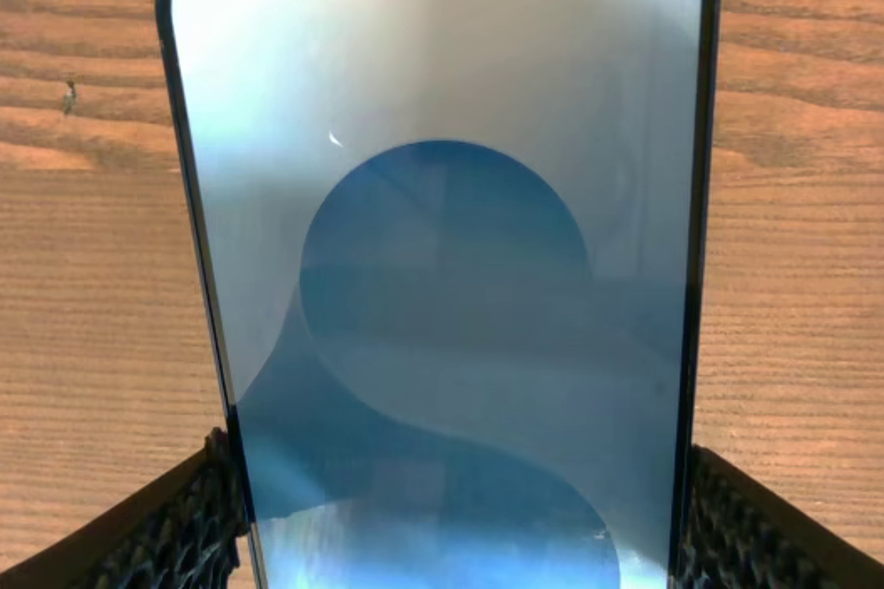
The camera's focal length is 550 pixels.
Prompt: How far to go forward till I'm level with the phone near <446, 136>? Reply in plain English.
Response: 6 mm more.

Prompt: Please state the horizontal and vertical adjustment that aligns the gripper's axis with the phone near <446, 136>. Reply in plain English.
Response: Roughly 1 mm left and 58 mm up.

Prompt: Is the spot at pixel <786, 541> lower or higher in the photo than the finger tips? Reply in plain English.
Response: In the photo, the spot at pixel <786, 541> appears lower than the finger tips.

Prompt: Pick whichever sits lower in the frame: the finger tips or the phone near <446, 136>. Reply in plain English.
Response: The finger tips are lower in the frame.

